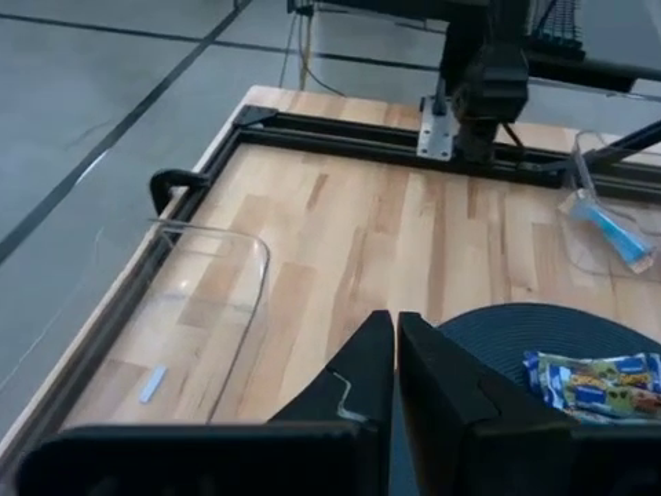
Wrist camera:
[request] What depth would a depth sensor at the camera report for point (289, 200)?
a: 25.2in b: 15.0in c: 42.4in
[reply] a: 25.2in
[request] Could you work out the distance between point (389, 277) and point (73, 126)?
a: 147.1in b: 96.5in
[reply] b: 96.5in
[request] nearer the camera? point (114, 123) or point (254, 146)
a: point (114, 123) b: point (254, 146)
[reply] b: point (254, 146)
